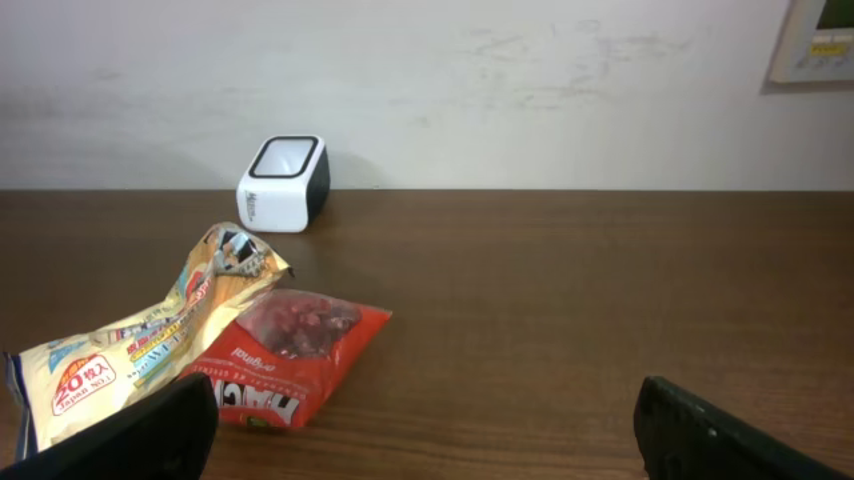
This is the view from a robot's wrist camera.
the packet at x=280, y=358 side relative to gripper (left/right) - left
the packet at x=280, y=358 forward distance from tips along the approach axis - 14.6 cm
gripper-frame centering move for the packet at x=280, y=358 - 9.1 cm left, 11.2 cm down
